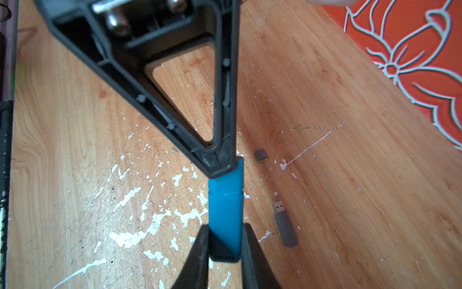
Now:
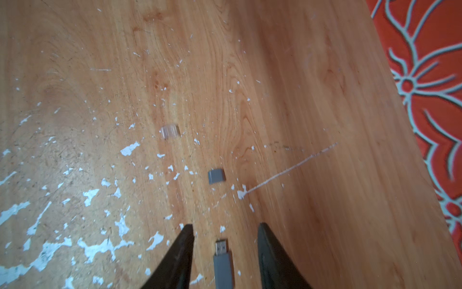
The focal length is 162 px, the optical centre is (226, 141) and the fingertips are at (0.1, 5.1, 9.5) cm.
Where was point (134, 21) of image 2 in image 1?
[184, 67]
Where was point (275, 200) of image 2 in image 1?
[311, 167]
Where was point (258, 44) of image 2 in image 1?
[266, 64]
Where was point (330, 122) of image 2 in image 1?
[337, 105]
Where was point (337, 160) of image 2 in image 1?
[353, 132]
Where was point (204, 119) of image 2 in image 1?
[242, 118]
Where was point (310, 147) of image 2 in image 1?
[327, 125]
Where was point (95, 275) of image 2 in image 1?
[191, 236]
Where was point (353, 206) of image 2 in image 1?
[380, 165]
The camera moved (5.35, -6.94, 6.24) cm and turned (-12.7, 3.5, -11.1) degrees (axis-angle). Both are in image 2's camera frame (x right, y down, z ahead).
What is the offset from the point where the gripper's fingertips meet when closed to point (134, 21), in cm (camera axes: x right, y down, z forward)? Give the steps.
Same point in image 1: (184, 67)
Lens distortion: small
Without the rotation = (184, 67) rotated by (12.7, -3.5, 11.1) degrees = (188, 7)
Shift in x = 188 - 134 = 54 px
Pixels from centre = 188 - 226 = -38 px
Depth = (focal length * move right - pixels from centre * move ahead) / shift = (162 * 5.35 - (-38) * 6.24) / 54 = (866.7 - (-237.12)) / 54 = 1103.82 / 54 = 20.4 cm
Right of the camera ~ -11.6 cm
Down from the camera ~ -14.1 cm
Offset = (right, down, depth) - fingertips = (-11.6, -14.1, 20.4) - (0.1, 5.1, 9.5) = (-11.7, -19.2, 10.9) cm
Would closing now pinch that exact spot? no
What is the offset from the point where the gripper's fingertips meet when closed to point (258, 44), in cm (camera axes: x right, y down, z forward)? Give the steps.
Same point in image 1: (266, 64)
Lens distortion: small, but non-square pixels can throw off triangulation
Depth by eye ~ 25.7 cm
Right of the camera ~ 5.0 cm
Down from the camera ~ -14.4 cm
Offset = (right, down, depth) - fingertips = (5.0, -14.4, 25.7) - (0.1, 5.1, 9.5) = (4.9, -19.5, 16.2) cm
Would closing now pinch that exact spot? no
